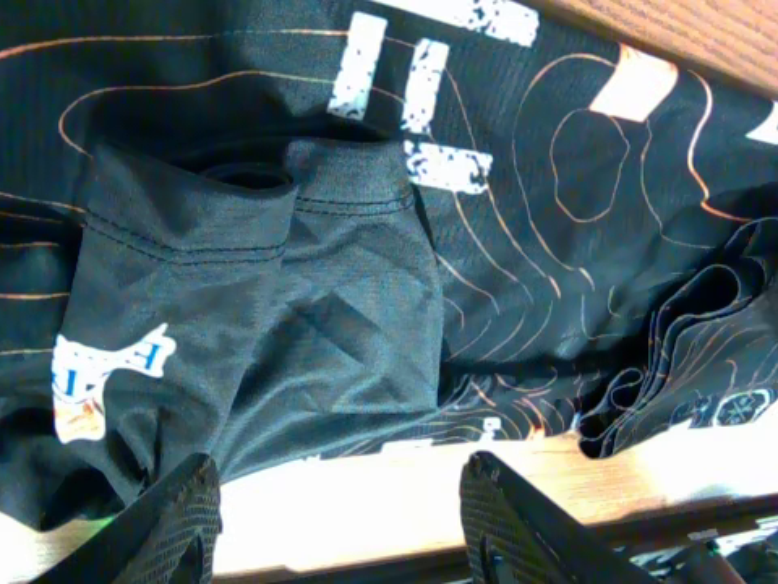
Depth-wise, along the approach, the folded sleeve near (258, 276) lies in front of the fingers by 5 cm.
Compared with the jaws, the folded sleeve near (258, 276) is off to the left.
